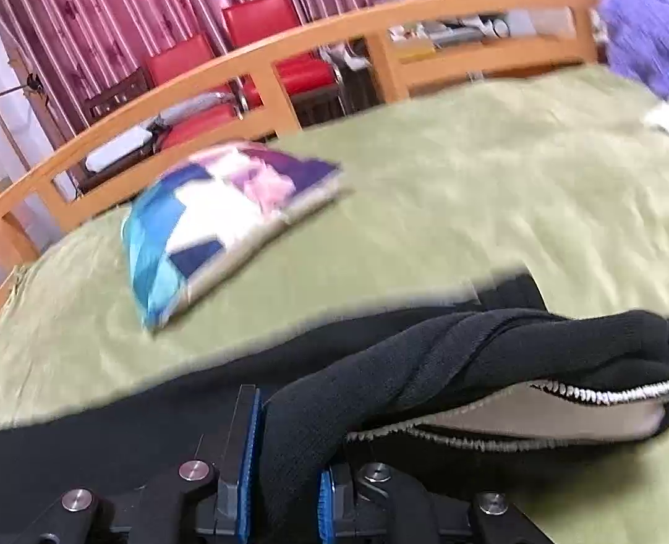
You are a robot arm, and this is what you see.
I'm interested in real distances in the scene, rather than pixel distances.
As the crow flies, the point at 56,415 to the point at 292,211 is 45 cm.
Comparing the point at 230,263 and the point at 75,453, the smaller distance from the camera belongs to the point at 75,453.
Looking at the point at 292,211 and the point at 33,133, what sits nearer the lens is the point at 292,211.
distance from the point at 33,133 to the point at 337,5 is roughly 207 cm
